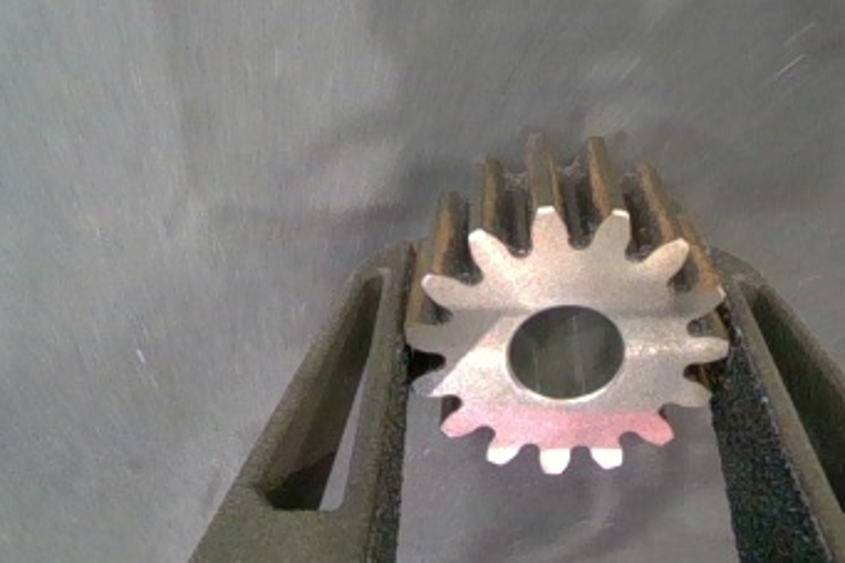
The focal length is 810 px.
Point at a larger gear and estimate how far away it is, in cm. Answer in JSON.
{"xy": [566, 298], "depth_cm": 10.3}
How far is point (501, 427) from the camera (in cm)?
11.5
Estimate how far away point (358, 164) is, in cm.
13.5
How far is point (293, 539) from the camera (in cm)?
7.3
